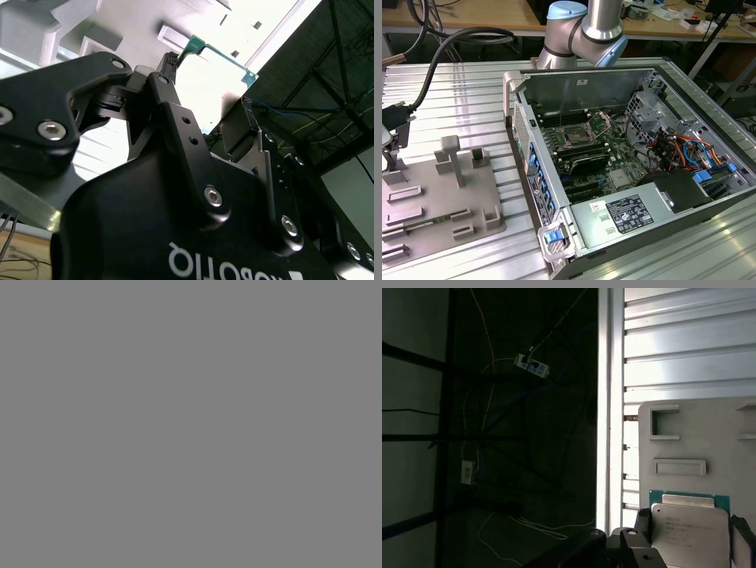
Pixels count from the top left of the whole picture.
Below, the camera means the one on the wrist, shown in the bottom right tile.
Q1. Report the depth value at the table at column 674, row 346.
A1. I'd say 27.2 centimeters.

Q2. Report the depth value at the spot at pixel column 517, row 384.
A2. I'd say 124.9 centimeters.

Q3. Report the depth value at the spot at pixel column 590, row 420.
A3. I'd say 109.3 centimeters.

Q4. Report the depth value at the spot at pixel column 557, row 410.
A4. I'd say 116.1 centimeters.

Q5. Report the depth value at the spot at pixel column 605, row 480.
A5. I'd say 29.5 centimeters.

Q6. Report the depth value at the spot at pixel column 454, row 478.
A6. I'd say 141.8 centimeters.

